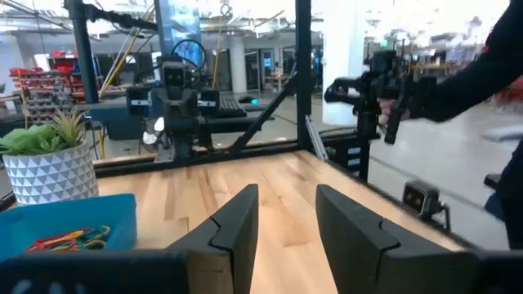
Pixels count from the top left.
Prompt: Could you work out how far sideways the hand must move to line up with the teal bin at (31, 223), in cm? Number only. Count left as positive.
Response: 31.5

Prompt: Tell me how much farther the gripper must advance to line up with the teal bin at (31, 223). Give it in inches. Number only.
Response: 7.5

